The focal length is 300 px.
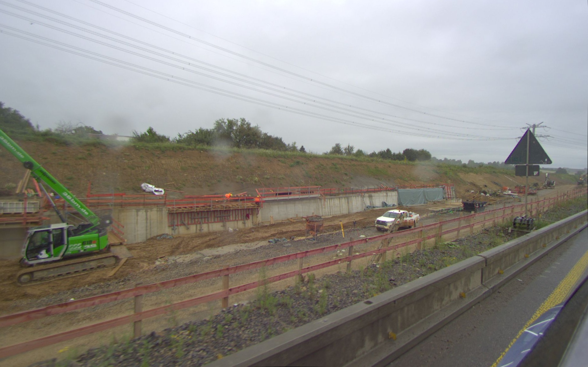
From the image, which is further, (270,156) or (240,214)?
(270,156)

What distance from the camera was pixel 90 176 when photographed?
2983cm

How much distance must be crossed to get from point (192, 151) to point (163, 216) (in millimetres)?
13413

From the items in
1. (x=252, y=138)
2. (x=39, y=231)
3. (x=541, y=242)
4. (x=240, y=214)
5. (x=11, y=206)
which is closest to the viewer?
(x=541, y=242)

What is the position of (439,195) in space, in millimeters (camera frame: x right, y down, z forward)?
(31805, 3159, 64736)

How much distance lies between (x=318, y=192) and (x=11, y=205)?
3086 cm

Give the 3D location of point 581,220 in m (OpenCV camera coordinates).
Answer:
(9.05, 1.22, 9.45)

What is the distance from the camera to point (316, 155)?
178 feet

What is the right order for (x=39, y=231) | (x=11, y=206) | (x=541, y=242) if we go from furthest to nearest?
1. (x=11, y=206)
2. (x=39, y=231)
3. (x=541, y=242)

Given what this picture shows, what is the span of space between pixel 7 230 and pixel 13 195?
141 inches

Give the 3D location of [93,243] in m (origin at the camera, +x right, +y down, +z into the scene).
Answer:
(-11.48, 3.57, 17.72)

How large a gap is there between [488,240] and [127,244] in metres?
22.6

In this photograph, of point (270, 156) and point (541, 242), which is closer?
point (541, 242)

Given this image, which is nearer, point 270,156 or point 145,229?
point 145,229

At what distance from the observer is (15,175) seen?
2640 cm

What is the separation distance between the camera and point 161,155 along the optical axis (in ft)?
122

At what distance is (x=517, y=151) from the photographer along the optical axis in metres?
9.59

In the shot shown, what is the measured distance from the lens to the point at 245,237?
2573cm

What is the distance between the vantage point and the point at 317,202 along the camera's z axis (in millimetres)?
41469

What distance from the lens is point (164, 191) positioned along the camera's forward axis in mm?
31767

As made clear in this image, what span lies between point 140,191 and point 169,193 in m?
2.71

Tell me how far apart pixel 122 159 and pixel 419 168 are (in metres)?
65.3

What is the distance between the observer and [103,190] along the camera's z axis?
28.7 metres
